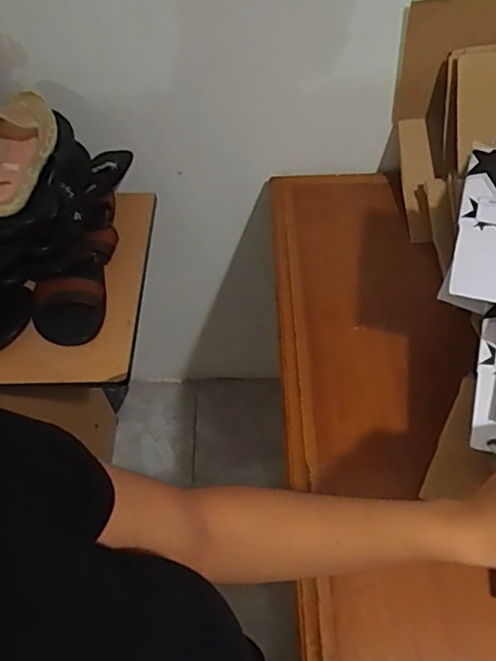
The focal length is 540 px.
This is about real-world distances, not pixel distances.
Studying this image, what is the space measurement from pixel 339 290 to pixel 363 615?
0.449 m

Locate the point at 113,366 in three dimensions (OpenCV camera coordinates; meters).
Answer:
(-0.194, 0.053, 0.798)

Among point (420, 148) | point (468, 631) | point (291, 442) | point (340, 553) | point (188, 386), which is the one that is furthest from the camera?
point (188, 386)

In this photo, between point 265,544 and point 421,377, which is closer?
point 265,544

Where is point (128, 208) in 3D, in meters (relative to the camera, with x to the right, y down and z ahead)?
(-0.208, -0.213, 0.967)

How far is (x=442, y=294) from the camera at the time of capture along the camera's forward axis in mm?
619

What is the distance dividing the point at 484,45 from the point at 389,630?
819 mm

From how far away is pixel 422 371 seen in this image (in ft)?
2.425

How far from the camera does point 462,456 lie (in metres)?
0.633

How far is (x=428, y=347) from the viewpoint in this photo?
75.8cm

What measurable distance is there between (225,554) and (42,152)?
2.092 feet

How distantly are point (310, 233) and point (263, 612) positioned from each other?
58.7 centimetres

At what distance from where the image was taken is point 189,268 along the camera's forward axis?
1213 millimetres

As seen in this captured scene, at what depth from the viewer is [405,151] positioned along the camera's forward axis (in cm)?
94.7

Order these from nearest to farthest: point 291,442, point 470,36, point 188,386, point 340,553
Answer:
point 340,553 → point 291,442 → point 470,36 → point 188,386

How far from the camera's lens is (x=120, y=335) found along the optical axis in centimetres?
83.0

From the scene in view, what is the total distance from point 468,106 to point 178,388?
1.090 m

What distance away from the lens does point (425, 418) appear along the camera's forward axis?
2.296 feet

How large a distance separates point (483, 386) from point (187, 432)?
1081 millimetres

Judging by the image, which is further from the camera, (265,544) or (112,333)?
(112,333)

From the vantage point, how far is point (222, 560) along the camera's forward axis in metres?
0.392

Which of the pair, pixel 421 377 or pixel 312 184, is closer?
pixel 421 377

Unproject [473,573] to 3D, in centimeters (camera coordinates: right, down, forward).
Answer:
(24.7, 26.6, 57.9)
